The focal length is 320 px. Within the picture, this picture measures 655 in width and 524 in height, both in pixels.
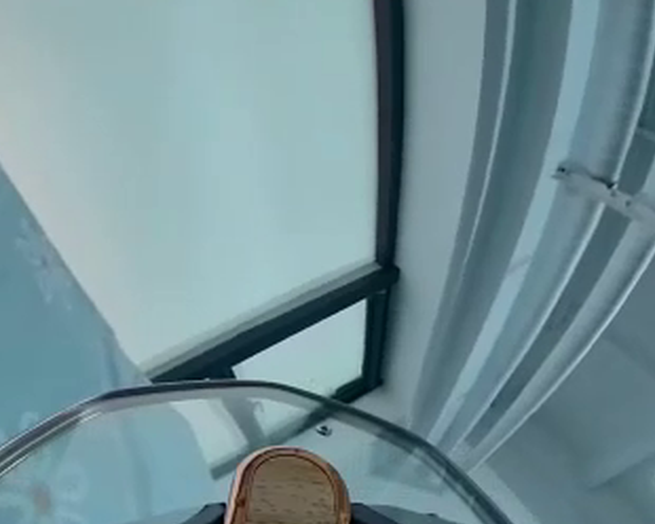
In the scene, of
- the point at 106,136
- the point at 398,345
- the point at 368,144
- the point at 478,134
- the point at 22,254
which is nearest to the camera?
the point at 22,254

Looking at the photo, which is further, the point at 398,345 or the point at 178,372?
the point at 398,345

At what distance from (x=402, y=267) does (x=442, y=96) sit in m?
0.716

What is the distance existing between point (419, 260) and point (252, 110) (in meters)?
0.844

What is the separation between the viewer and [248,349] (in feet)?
3.880

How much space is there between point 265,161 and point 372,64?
1.604 feet

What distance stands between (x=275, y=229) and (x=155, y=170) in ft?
1.463

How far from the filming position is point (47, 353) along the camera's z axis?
0.278 meters

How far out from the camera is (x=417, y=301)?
1427mm

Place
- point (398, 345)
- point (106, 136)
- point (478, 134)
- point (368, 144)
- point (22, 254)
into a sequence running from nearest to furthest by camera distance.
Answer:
point (22, 254)
point (106, 136)
point (478, 134)
point (368, 144)
point (398, 345)

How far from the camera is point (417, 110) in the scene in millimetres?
1088

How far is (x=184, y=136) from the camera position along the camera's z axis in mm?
818

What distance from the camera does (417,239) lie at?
130.6cm

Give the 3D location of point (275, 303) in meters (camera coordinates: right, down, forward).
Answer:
(-0.209, 0.163, 1.278)

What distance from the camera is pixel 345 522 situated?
0.242ft

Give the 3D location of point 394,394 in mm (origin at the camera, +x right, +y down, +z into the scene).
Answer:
(440, 817, 1889)

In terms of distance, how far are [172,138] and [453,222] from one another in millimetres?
916

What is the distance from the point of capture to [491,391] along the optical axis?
145.3 cm

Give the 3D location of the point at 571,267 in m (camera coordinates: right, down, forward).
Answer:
(0.829, -0.024, 0.988)

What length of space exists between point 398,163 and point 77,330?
3.794 feet

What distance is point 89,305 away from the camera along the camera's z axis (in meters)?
0.508

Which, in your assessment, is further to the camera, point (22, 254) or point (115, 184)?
point (115, 184)

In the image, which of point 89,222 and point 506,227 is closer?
point 89,222
